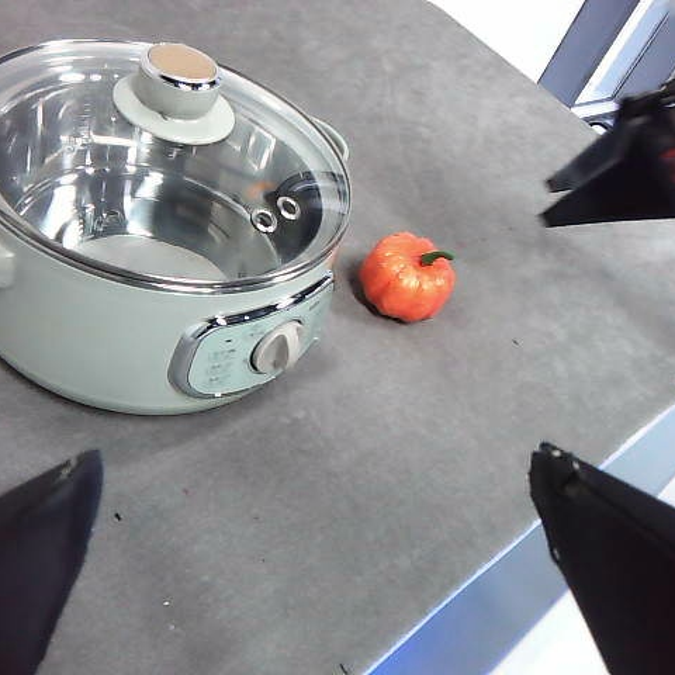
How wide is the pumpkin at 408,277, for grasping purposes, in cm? 7.9 centimeters
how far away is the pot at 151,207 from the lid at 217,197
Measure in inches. 2.1 inches
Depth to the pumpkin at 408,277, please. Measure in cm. 54.1 centimeters
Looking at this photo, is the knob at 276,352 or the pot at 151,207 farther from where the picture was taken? the pot
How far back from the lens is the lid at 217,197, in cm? 50.0 centimeters
